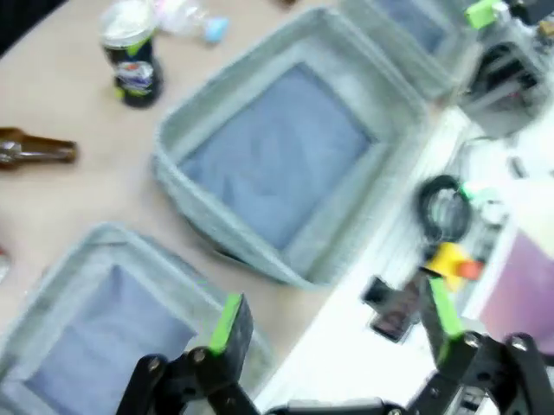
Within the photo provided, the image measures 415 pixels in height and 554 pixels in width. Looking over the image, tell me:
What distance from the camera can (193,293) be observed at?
273 millimetres

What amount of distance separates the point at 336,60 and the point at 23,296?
19.80 inches

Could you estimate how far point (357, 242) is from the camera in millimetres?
311

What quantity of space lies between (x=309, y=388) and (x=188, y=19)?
61.0 cm

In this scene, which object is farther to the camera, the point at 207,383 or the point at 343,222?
the point at 343,222

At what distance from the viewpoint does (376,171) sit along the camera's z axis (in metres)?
0.39

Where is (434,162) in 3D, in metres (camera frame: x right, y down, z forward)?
(0.359, -0.114, 0.647)

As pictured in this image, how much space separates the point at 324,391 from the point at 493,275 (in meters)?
0.47

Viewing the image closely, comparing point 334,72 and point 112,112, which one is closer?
point 112,112

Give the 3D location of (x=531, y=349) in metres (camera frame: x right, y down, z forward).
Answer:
(0.083, 0.045, 0.071)

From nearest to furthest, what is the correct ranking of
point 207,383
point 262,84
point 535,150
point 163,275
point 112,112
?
point 207,383 < point 163,275 < point 112,112 < point 262,84 < point 535,150

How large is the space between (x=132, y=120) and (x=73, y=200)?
11.8 cm

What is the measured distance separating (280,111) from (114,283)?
0.29m

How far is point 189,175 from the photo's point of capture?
0.34m

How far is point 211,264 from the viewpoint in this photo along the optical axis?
34.7 centimetres

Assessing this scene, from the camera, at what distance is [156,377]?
8.4 cm

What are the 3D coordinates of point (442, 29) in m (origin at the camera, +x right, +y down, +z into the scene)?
(0.354, -0.390, 0.524)

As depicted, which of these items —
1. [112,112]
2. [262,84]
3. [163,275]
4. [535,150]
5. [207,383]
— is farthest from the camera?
[535,150]

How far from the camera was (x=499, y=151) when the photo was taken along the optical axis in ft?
1.83

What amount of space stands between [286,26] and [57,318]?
1.353ft

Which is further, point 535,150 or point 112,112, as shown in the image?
point 535,150

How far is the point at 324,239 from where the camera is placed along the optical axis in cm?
37.2

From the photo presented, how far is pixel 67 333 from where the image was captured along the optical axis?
27.7 centimetres
